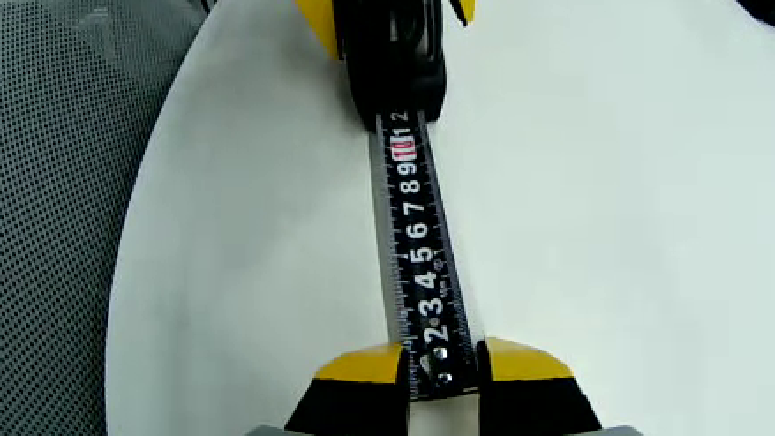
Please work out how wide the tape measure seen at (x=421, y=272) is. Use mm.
Looks like 25mm.

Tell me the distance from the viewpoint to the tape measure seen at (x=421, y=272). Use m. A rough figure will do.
About 0.13m.

